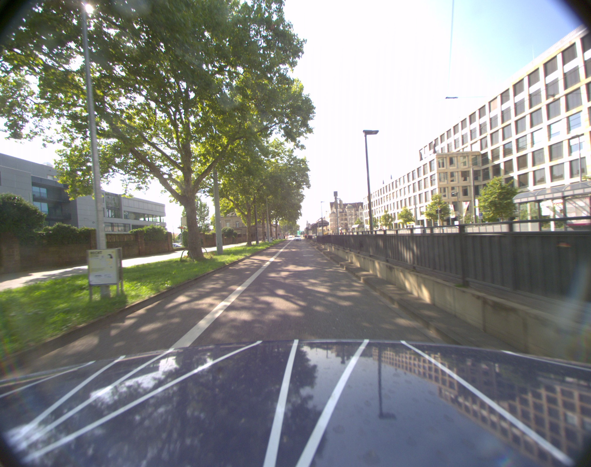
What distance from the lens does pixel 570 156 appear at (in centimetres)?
3488

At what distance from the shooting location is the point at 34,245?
493 inches

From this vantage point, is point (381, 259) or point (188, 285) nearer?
point (381, 259)

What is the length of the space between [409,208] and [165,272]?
192 ft

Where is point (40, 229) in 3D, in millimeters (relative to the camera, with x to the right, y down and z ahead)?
(-15675, -358, 12693)

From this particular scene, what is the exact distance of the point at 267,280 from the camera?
7822 millimetres

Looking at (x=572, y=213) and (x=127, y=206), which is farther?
(x=127, y=206)

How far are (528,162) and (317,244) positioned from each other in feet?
157

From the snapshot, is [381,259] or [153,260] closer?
[381,259]

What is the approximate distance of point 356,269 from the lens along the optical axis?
831 centimetres

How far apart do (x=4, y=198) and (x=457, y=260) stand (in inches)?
809

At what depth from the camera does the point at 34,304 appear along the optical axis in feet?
17.1

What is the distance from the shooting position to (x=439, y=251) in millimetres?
3638

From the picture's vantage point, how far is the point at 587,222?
12.6m

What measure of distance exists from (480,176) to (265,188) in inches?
2184

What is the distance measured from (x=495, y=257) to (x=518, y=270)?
0.30m

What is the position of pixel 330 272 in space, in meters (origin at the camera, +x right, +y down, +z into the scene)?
(1.46, 1.55, 8.83)

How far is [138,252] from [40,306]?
17822mm

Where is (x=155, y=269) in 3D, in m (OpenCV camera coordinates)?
(-7.24, 1.74, 10.62)

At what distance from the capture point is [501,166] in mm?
46348

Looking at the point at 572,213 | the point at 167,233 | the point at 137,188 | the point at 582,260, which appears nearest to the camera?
the point at 582,260

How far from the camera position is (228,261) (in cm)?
1212

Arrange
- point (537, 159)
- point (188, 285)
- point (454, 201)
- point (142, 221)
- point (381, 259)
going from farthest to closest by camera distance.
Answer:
1. point (142, 221)
2. point (454, 201)
3. point (537, 159)
4. point (188, 285)
5. point (381, 259)
